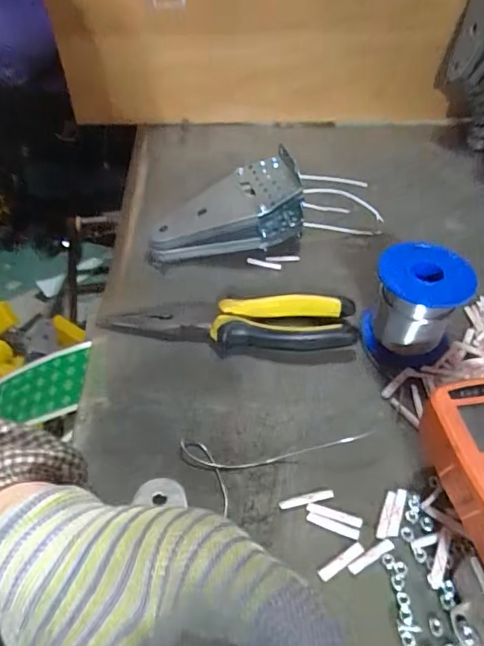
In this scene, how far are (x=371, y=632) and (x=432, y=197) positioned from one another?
0.396m

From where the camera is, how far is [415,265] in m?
0.328

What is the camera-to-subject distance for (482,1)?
467 mm

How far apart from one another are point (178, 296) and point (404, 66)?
44.2cm

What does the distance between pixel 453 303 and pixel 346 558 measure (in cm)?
16.6

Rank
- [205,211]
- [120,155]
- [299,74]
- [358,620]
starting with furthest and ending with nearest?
1. [120,155]
2. [299,74]
3. [205,211]
4. [358,620]

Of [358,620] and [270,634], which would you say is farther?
[358,620]

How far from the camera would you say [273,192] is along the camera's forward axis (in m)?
0.406

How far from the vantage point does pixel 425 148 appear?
55.2cm

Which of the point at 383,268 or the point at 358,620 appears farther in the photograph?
the point at 383,268

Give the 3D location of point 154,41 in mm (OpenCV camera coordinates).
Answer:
(-101, -322, 564)

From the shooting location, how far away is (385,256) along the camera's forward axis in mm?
335

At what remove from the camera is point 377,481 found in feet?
0.954

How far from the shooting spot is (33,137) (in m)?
1.196

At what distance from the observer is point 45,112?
1037 mm

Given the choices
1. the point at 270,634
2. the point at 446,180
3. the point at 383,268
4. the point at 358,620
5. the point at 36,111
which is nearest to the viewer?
the point at 270,634

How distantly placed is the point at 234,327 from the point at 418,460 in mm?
147

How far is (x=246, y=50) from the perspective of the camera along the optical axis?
0.537 metres

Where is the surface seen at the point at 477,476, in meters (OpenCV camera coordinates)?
(0.108, 0.070, 0.225)

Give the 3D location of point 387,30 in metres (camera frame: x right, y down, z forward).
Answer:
(0.157, -0.317, 0.533)

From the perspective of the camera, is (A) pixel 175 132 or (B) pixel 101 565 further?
(A) pixel 175 132

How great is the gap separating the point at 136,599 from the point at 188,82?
599 mm

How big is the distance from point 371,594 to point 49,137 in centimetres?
116.2
